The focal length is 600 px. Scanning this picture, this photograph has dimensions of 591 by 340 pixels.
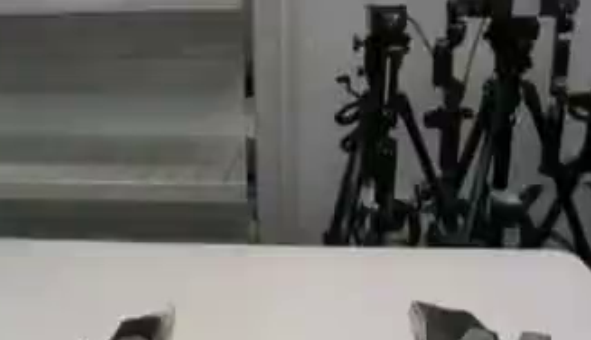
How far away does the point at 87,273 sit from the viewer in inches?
25.10

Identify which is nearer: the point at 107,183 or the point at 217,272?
the point at 217,272

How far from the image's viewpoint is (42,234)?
156.0cm

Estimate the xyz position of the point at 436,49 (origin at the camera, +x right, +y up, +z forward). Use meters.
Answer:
(0.276, 0.234, 1.191)

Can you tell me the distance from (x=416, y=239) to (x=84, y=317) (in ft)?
2.793

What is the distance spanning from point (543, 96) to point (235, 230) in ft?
2.784

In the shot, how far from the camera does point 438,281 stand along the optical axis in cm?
61.5

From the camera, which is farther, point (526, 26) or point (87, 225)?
point (87, 225)

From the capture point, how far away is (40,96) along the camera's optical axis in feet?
4.948

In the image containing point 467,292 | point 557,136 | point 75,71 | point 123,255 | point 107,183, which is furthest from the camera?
point 75,71

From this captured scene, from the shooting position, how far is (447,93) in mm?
1206

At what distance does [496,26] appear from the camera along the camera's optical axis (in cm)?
121.6

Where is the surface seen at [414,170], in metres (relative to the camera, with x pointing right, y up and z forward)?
(0.297, -0.004, 1.503)

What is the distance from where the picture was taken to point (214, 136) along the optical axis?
4.943 feet

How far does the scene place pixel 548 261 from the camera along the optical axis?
0.659m

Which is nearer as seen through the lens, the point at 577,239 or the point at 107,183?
the point at 107,183

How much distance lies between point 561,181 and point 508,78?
277 millimetres

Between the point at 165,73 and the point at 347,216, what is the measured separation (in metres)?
0.593

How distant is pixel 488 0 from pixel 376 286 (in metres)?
0.784

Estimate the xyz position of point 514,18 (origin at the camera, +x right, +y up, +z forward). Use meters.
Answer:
(0.427, 0.294, 1.190)

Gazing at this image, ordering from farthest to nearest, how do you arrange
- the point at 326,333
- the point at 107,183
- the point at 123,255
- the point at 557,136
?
1. the point at 557,136
2. the point at 107,183
3. the point at 123,255
4. the point at 326,333

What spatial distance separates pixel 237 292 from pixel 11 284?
23.8 cm

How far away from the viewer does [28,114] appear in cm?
152.2
